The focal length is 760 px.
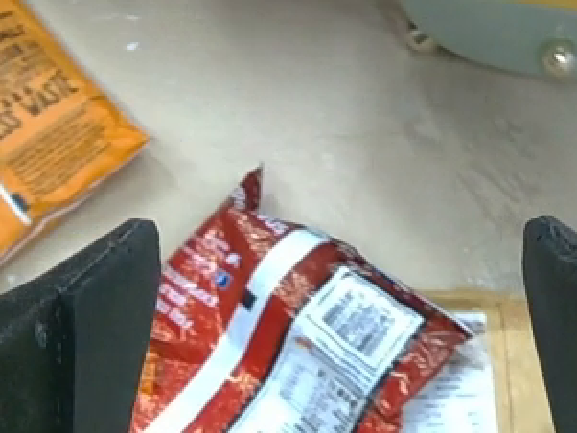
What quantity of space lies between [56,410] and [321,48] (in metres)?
0.426

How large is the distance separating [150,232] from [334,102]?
1.161 ft

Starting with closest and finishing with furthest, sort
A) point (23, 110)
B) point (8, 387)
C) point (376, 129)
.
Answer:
point (8, 387)
point (23, 110)
point (376, 129)

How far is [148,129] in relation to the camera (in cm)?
48.0

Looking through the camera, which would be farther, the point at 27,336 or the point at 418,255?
the point at 418,255

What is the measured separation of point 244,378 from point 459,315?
0.390 ft

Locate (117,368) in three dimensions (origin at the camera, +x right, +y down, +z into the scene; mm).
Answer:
(-28, 25, 128)

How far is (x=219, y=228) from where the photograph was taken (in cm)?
41.6

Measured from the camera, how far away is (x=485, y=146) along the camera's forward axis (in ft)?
1.587

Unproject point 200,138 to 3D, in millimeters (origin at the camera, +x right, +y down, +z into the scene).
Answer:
(-55, -50, 479)

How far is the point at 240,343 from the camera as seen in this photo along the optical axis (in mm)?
407

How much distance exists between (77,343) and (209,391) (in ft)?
1.000

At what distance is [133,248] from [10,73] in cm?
36.2

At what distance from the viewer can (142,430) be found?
394 mm

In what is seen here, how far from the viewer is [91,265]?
11.9 cm

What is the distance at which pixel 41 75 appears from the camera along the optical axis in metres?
0.458

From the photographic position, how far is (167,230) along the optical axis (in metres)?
0.461

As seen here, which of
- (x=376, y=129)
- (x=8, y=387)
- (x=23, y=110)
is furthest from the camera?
(x=376, y=129)

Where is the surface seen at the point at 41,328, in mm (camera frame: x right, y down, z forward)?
(-31, 14, 98)

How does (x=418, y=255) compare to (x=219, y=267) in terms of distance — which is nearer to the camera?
(x=219, y=267)

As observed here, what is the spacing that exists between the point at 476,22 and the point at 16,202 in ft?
0.938

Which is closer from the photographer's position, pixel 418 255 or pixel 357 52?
pixel 418 255

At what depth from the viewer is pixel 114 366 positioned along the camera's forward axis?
125 millimetres
